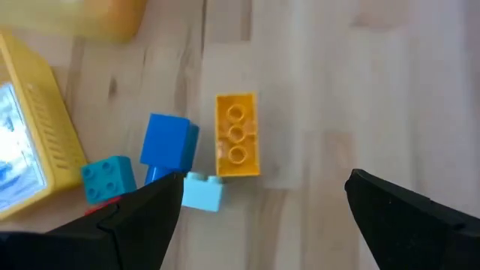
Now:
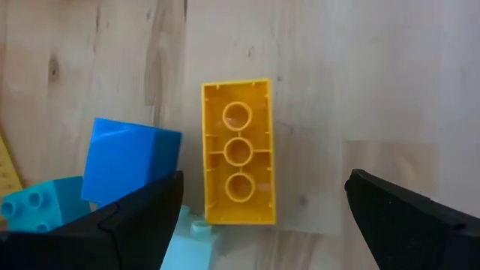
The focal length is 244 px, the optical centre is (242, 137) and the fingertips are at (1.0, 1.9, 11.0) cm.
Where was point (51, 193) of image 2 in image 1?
[115, 164]
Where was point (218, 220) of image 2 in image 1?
[224, 174]
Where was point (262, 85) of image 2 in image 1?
[250, 96]
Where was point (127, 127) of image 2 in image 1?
[171, 119]
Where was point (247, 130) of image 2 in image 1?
[241, 121]
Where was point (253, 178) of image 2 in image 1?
[245, 149]
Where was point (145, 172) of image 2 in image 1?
[182, 146]
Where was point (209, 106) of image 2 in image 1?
[219, 108]
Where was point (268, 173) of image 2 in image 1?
[254, 146]
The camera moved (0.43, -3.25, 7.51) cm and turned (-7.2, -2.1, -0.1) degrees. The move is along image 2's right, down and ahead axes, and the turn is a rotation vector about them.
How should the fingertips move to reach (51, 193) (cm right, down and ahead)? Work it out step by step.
Same point in image 1: (115, 164)
Lens distortion: small
Without the rotation = (115, 164) rotated by (7.2, 2.1, 0.1) degrees = (127, 133)
Shift in x = 127 - 51 = 76 px
Pixels from centre = 127 - 242 = -115 px
Depth = (focal length * move right - pixels from centre * move ahead) / shift = (244 * 0.43 - (-115) * 7.51) / 76 = (104.92 - (-863.65)) / 76 = 968.57 / 76 = 12.7 cm
Right of the camera ~ -10.1 cm
Down from the camera ~ 3.0 cm
Offset = (right, down, depth) - fingertips = (-10.1, 3.0, 12.7) - (1.0, 1.9, 11.0) = (-11.1, 1.1, 1.7) cm
Would the fingertips close on that exact spot? no
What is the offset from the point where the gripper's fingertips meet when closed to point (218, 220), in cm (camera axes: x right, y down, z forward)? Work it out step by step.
Same point in image 1: (224, 174)
Lens distortion: small
Without the rotation = (224, 174) rotated by (7.2, 2.1, 0.1) degrees = (233, 143)
Shift in y = 143 - 220 = -77 px
Pixels from centre = 143 - 137 = 6 px
Depth = (focal length * move down - pixels from centre * move ahead) / shift = (244 * (-3.25) - 6 * 7.51) / (-77) = (-793 - 45.06) / (-77) = -838.06 / (-77) = 10.9 cm
Right of the camera = (x - centre x) * depth / focal length = (218 - 242) * 10.9 / 244 = -1.1 cm
Down from the camera = (y - centre y) * depth / focal length = (220 - 137) * 10.9 / 244 = 3.7 cm
Offset = (right, down, depth) - fingertips = (-1.1, 3.7, 10.9) - (1.0, 1.9, 11.0) = (-2.1, 1.8, -0.1) cm
Would the fingertips close on that exact spot? maybe
